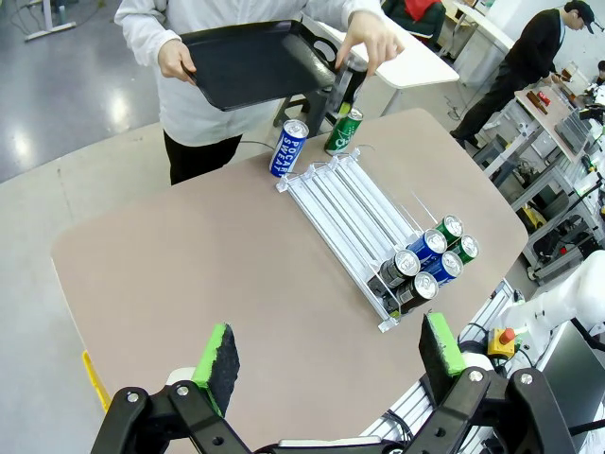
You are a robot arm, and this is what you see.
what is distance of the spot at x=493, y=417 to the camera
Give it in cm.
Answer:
9.6
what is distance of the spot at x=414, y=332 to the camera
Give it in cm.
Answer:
67.7
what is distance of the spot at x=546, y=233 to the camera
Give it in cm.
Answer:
222.6
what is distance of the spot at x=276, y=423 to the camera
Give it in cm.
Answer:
51.2
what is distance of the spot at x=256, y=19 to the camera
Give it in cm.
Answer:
60.6
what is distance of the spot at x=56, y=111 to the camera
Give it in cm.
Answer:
170.4
